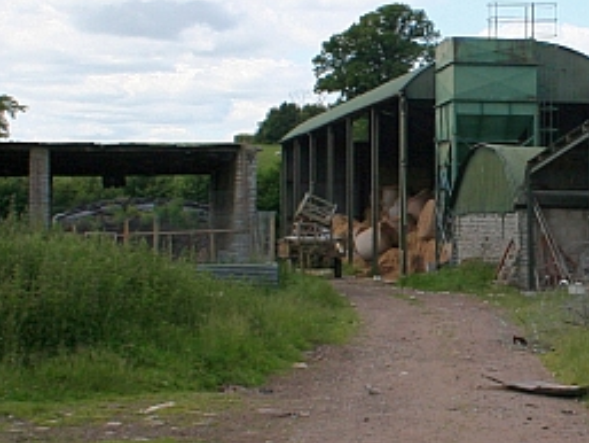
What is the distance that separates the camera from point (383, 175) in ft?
175

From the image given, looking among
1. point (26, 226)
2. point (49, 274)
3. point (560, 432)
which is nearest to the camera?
point (560, 432)

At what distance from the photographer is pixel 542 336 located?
774 inches

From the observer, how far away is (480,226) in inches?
1424

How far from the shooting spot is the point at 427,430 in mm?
11788

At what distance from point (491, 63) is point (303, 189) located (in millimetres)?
17494

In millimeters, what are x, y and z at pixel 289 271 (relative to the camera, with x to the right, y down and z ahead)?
(-91, 1110, 28439)

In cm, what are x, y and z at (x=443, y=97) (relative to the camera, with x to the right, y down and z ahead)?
(474, -396, 4080)

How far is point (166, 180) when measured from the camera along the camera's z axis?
64527mm

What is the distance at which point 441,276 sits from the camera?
3488cm

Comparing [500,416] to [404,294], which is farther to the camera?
[404,294]

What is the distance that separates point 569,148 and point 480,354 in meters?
12.0

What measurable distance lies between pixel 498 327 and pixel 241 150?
35.3ft

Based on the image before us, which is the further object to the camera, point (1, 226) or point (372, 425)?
point (1, 226)

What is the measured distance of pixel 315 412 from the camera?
42.9 feet

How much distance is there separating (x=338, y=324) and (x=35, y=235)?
22.9ft

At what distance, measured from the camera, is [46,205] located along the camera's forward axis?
3107 cm

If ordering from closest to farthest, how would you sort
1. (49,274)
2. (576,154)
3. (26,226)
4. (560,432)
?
(560,432)
(49,274)
(26,226)
(576,154)

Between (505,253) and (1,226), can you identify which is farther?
(505,253)

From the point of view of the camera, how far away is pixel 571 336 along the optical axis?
1853 centimetres

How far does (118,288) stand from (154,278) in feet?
2.96

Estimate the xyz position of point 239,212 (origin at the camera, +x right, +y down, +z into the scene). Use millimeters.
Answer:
(-1305, -219, 31311)

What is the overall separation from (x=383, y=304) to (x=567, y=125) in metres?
18.3
